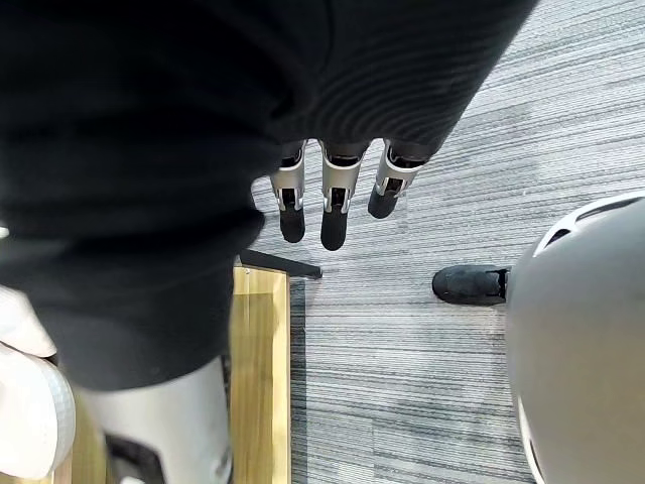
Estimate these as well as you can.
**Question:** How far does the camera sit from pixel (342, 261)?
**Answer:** 62.0 centimeters

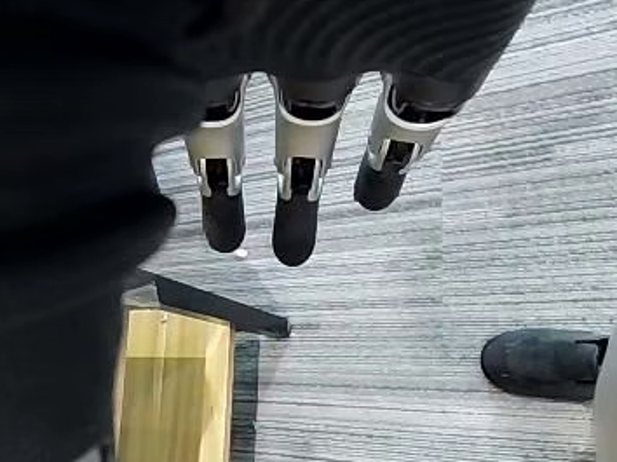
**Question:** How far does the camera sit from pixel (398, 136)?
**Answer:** 13.2 centimeters

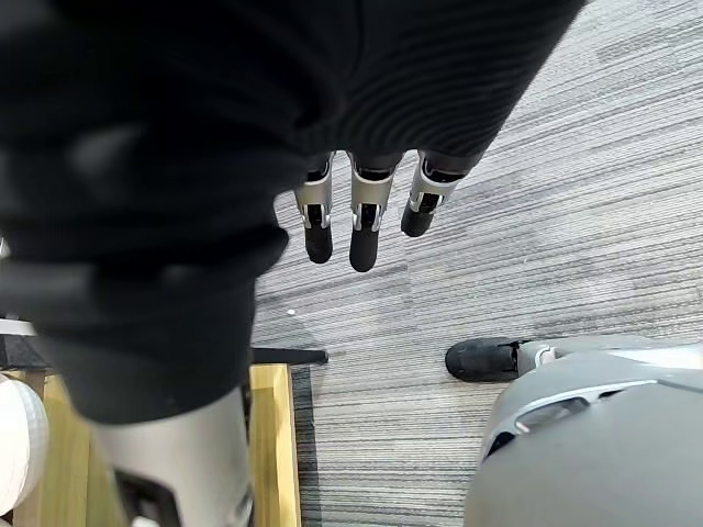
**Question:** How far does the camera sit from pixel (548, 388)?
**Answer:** 15.5 centimeters

